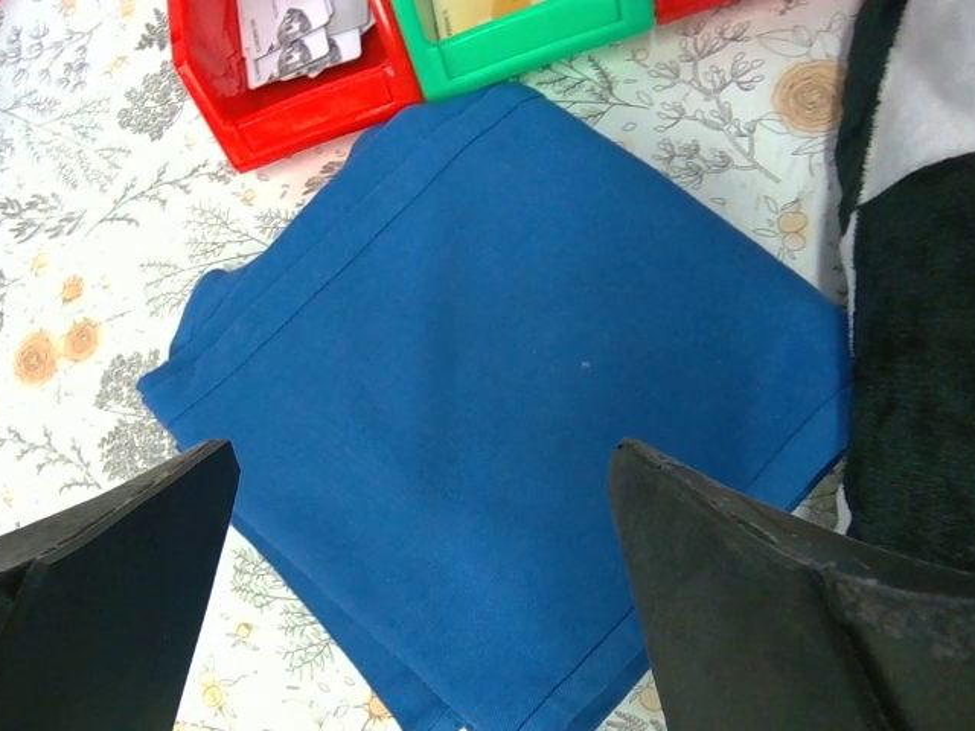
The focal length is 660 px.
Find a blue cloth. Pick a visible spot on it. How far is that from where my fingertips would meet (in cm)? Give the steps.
Where the fingertips would meet: at (418, 454), depth ≈ 14.9 cm
Blue cloth: at (503, 311), depth ≈ 32.1 cm
Forward = object depth - fingertip depth = 32.1 - 14.9 = 17.2 cm
Right of the fingertips ≈ 4.0 cm
Down from the fingertips ≈ -4.8 cm
Distance = √(forward² + right² + down²) = √(17.2² + 4.0² + (-4.8)²) = 18.3 cm
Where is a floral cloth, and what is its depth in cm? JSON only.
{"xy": [9, 197], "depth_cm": 48.1}
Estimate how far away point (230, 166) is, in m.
0.38
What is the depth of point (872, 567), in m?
0.08
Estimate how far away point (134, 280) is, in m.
0.43
